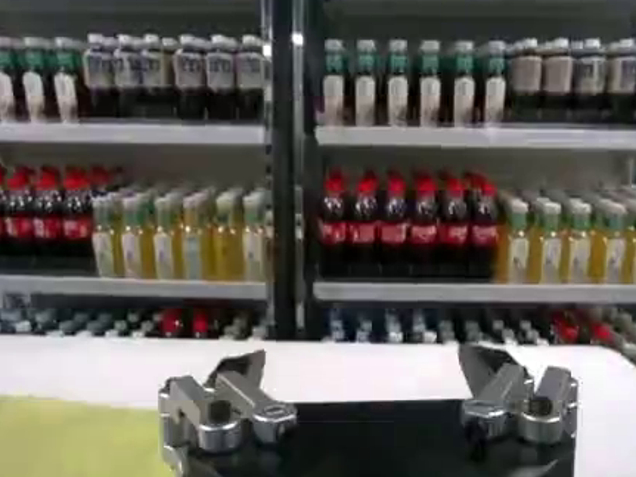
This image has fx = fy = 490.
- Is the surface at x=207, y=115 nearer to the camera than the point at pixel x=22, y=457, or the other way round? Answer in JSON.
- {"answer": "point at pixel x=22, y=457"}
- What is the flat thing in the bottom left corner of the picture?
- It is a flat yellow-green surface or sheet, though it's too blurry to say exactly what it is.
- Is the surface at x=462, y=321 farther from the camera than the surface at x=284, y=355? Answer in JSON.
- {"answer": true}
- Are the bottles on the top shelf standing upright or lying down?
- They are standing upright.
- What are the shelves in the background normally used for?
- Storing and displaying drinks
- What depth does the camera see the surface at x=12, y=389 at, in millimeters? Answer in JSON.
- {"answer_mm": 539}
